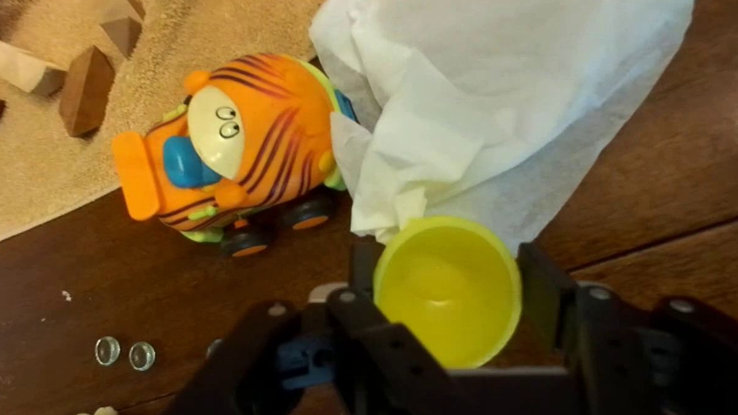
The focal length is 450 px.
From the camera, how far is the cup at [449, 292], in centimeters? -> 16.9 centimeters
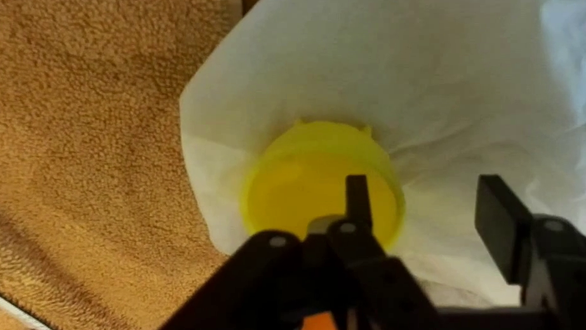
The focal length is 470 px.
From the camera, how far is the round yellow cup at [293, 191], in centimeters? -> 16.9 centimeters
